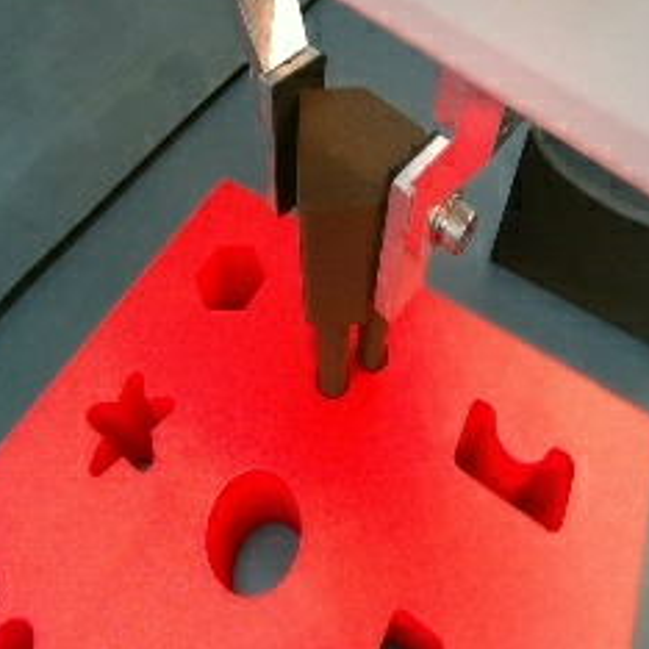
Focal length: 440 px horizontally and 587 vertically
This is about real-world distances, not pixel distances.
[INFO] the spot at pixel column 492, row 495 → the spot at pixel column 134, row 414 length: 15.5 centimetres
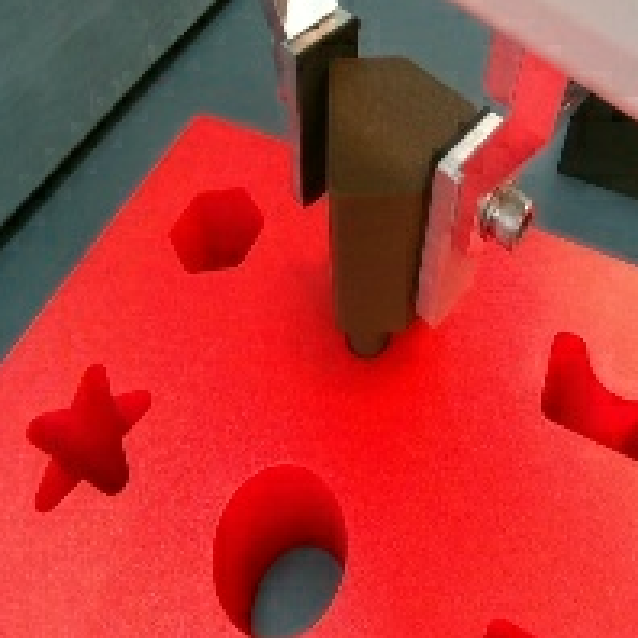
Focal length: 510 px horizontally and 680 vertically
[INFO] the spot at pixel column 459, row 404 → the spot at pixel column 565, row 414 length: 4.6 centimetres
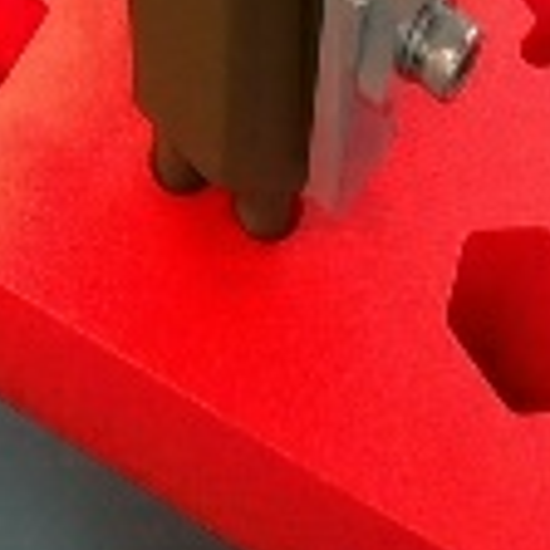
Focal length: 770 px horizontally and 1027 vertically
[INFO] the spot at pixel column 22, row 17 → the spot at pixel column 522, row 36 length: 12.5 centimetres
